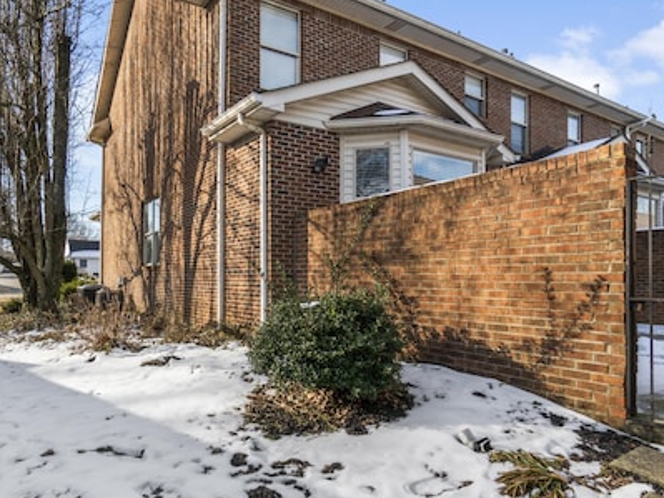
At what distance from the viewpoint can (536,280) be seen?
4.48m

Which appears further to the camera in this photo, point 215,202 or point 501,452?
point 215,202

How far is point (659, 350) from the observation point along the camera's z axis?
23.1 feet

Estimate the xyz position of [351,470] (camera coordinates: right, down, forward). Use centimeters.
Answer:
(12, 145, 313)

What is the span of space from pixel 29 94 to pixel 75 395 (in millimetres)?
7806

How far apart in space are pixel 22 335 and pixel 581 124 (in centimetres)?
1640

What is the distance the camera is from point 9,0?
370 inches

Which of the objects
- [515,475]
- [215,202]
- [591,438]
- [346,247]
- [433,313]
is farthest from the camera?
[215,202]

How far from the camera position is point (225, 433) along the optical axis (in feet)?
11.9

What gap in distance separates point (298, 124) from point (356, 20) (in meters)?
3.78

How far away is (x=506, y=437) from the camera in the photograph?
144 inches

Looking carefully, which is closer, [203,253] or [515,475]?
[515,475]

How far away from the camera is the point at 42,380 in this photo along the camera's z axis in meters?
5.16

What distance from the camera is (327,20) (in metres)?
9.40

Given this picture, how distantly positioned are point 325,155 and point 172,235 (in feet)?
13.6

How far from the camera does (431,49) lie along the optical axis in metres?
11.6

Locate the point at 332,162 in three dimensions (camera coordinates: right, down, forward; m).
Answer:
(-0.02, -1.35, 7.75)

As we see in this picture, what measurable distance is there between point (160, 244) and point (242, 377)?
661 centimetres

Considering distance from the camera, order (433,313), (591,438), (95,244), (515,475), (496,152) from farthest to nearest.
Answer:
(95,244)
(496,152)
(433,313)
(591,438)
(515,475)

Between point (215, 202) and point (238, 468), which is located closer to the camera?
point (238, 468)

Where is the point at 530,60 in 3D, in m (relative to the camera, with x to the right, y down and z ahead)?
(5.36, -5.12, 14.10)

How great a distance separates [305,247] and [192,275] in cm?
300

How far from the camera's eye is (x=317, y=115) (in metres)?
7.58
